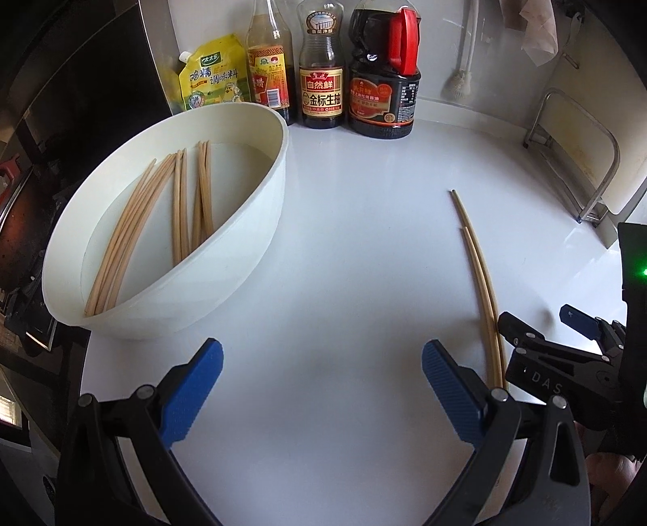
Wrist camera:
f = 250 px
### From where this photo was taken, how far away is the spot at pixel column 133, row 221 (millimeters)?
208

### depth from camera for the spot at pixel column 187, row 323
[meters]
0.160

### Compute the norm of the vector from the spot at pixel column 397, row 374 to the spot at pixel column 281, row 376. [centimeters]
8.1

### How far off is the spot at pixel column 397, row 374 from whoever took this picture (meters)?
0.157

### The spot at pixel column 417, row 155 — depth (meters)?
0.292

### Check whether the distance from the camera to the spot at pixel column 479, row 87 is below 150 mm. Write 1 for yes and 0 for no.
0

